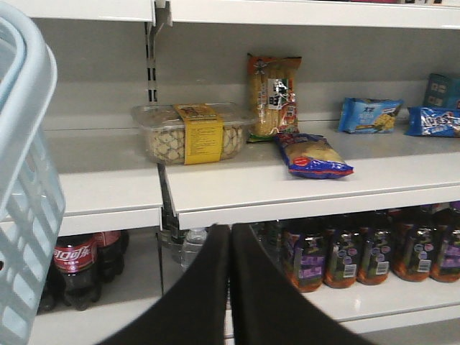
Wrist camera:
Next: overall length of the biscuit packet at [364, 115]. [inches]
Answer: 5.5
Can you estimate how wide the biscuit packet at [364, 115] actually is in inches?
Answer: 3.5
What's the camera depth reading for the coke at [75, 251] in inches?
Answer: 26.2
